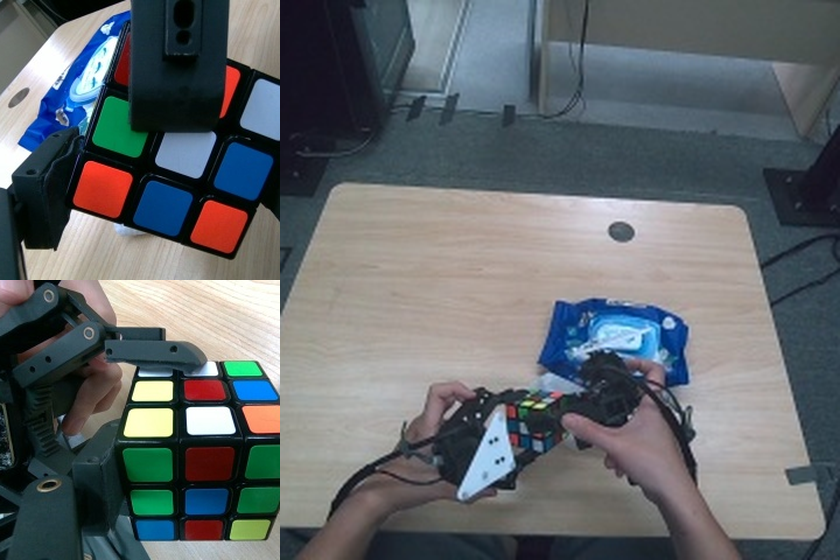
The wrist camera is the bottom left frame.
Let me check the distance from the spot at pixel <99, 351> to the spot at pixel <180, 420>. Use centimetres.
approximately 6 centimetres
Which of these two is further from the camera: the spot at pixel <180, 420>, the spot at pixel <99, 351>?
the spot at pixel <99, 351>
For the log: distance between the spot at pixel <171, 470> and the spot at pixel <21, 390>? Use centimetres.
approximately 9 centimetres
